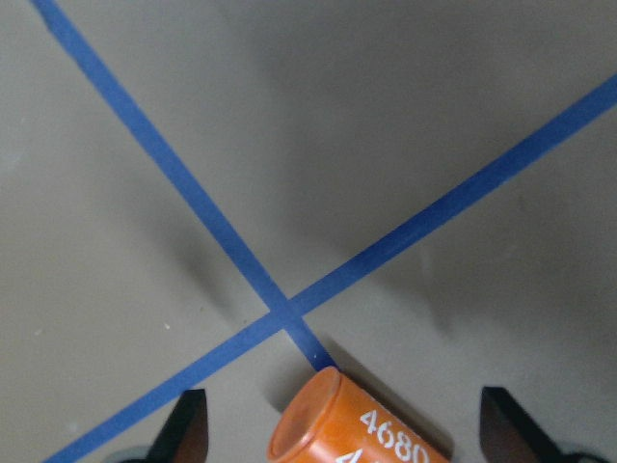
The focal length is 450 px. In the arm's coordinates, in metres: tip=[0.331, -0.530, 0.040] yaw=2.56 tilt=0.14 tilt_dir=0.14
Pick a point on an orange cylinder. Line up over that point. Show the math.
Orange cylinder: at (352, 428)
Spot straight below the gripper: (348, 344)
Gap right in the image ≈ 0.002 m
Gap up in the image ≈ -0.018 m
Image right, in the arm's axes = (cos(yaw), sin(yaw)) = (cos(2.56), sin(2.56)) = (-0.836, 0.549)
Image up, in the arm's axes = (-sin(yaw), cos(yaw)) = (-0.549, -0.836)
Move = gap right · image right + gap up · image up = 0.002 · (-0.836, 0.549) + (-0.018) · (-0.549, -0.836) = (0.008, 0.016) m
Target = tip + move = (0.331, -0.530) + (0.008, 0.016) = (0.339, -0.514) m
Distance to move = √(0.008² + 0.016²) = 0.018 m
Lined up already (within 0.02 m)? 0.018 < 0.02, so yes
